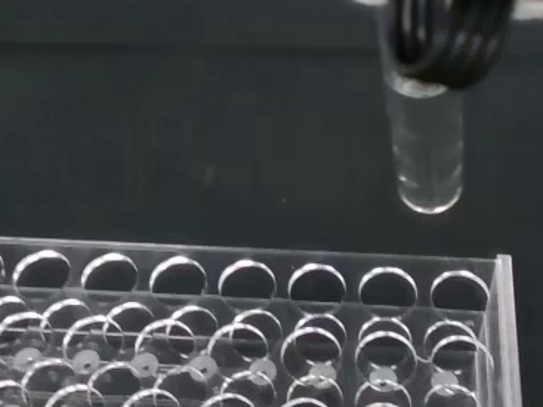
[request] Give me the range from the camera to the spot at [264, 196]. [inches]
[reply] It's 16.3 in away.
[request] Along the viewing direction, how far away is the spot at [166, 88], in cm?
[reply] It's about 45.9 cm away.
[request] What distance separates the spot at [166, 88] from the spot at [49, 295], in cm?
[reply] Around 13.1 cm, point to point.
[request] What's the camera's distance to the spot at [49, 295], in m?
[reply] The depth is 0.378 m.
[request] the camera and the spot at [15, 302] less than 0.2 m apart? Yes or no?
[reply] no
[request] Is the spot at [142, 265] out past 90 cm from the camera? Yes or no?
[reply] no
